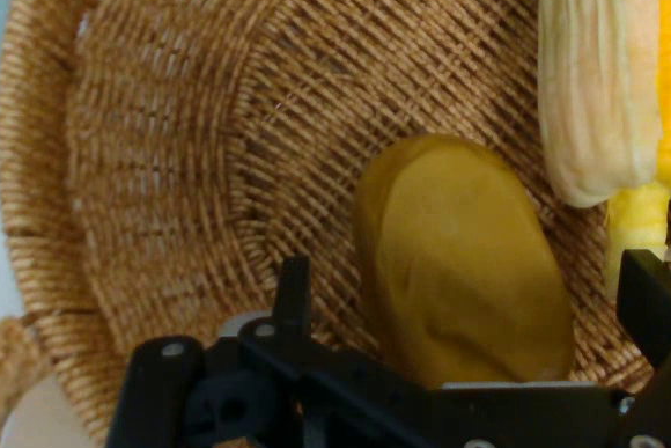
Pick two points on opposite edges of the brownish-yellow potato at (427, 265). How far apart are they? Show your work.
Actual size ≈ 5.5 cm
Edge pixels: (361, 274), (550, 250)
Size in pixels = √((550 - 361)² + (274 - 250)²) = 191 px
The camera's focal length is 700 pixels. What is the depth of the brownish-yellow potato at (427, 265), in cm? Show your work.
Distance = focal length × actual size / size in pixels = 700 × 5.5 / 191 = 20.2 cm
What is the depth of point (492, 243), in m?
0.199
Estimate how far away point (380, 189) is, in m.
0.208
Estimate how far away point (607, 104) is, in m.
0.196
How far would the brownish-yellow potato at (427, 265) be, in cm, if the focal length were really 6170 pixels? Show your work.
Distance = focal length × actual size / size in pixels = 6170 × 5.5 / 191 = 177.7 cm
